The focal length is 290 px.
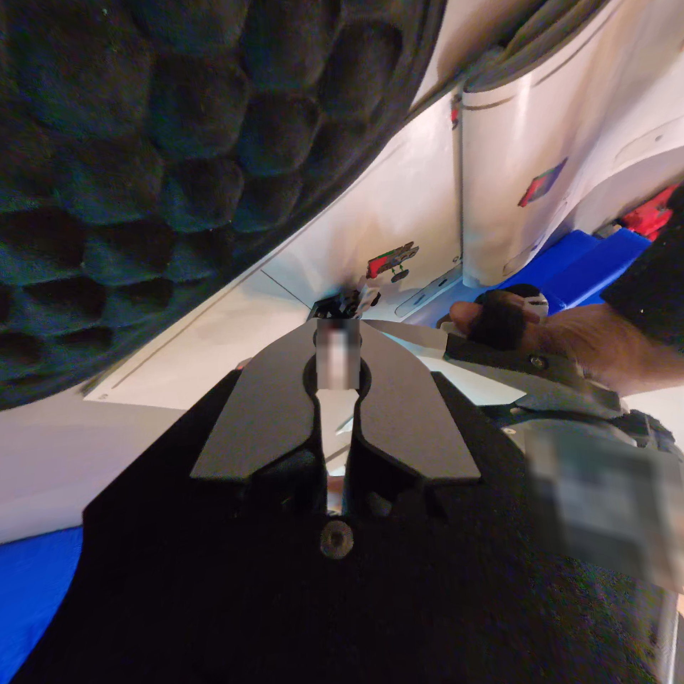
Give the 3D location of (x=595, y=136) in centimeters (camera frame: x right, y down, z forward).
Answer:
(12.2, -9.9, 13.8)

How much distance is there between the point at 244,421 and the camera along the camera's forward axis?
76 mm

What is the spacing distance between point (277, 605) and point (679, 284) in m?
0.191

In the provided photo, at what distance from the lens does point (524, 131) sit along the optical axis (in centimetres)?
10.0

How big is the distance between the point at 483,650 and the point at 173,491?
6.0 cm

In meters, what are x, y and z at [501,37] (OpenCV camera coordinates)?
(0.050, -0.095, 0.089)

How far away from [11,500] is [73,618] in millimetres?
175

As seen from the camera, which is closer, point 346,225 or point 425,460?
point 425,460

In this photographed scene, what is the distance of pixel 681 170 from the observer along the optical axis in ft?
0.809

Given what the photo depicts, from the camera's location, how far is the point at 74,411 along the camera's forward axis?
123mm

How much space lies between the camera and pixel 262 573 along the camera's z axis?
4.6 centimetres

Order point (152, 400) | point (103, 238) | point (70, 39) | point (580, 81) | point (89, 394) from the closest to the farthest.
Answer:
point (70, 39)
point (103, 238)
point (580, 81)
point (89, 394)
point (152, 400)

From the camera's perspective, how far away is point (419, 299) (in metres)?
0.197

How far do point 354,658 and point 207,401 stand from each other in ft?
0.213

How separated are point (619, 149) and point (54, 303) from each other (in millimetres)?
276

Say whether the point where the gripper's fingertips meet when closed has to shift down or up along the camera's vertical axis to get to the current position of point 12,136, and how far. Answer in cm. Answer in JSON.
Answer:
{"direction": "up", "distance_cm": 2.3}

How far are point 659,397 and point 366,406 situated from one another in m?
1.692

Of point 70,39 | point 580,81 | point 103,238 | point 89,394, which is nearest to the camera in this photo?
point 70,39

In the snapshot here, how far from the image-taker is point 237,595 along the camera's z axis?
4.3 centimetres

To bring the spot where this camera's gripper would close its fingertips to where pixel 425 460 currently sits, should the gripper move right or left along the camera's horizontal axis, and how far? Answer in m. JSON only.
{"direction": "right", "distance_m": 0.021}

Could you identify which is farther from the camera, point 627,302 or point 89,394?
point 627,302

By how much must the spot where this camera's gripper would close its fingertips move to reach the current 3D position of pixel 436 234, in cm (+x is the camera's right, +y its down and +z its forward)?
(5.1, -4.7, 0.5)

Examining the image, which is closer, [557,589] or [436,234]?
[557,589]

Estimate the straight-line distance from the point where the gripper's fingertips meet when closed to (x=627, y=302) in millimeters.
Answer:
145

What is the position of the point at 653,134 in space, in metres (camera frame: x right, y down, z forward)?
(0.187, -0.124, 0.172)

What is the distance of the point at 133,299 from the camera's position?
78 millimetres

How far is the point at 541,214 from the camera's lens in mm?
149
